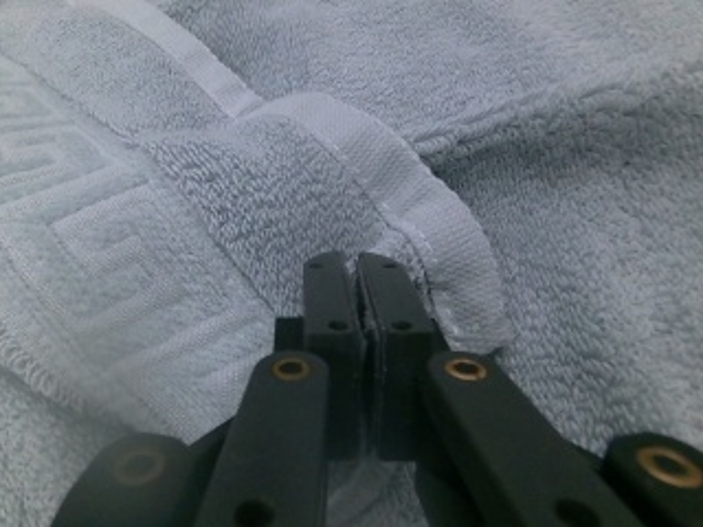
The 3D distance between point column 392, row 345 and the hem seen at column 436, row 233 comes to 0.047 m.
Of point column 104, row 238 and point column 392, row 345, nearest the camera position is point column 392, row 345.
The segment joining point column 427, row 444 and point column 378, row 104 has a length of 0.121 m.
